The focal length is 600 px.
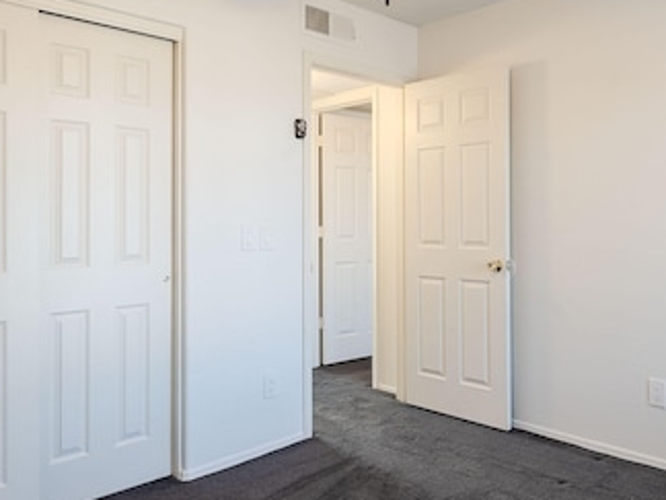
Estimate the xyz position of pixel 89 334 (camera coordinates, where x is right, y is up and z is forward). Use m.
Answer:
(-1.03, -0.35, 2.76)

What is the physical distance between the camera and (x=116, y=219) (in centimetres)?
280

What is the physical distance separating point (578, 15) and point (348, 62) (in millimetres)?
1331

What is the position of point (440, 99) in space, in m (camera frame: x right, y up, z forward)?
(0.68, 0.94, 3.65)

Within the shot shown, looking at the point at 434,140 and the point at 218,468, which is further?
the point at 434,140

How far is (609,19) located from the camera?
291cm

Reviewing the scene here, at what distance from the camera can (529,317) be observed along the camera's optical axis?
3377mm

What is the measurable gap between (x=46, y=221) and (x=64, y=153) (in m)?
0.29

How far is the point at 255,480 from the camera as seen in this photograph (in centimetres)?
294

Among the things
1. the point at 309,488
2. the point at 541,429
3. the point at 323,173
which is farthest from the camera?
the point at 323,173

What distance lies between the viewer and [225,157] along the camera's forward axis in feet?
9.99

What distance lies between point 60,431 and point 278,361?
3.39ft

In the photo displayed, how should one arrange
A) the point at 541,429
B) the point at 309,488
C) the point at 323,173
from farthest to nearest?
the point at 323,173 → the point at 541,429 → the point at 309,488

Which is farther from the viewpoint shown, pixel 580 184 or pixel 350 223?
pixel 350 223

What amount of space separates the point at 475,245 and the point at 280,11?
1.72m

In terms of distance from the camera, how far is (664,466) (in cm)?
282

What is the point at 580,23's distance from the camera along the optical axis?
3.04 metres

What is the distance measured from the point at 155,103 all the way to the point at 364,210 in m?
2.67

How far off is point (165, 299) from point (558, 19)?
2518mm

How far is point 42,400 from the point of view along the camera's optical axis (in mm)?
2665

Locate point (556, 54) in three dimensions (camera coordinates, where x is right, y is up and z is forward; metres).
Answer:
(1.25, 1.09, 3.17)

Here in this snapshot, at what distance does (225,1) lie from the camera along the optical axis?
301 cm

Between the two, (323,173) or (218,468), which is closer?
(218,468)
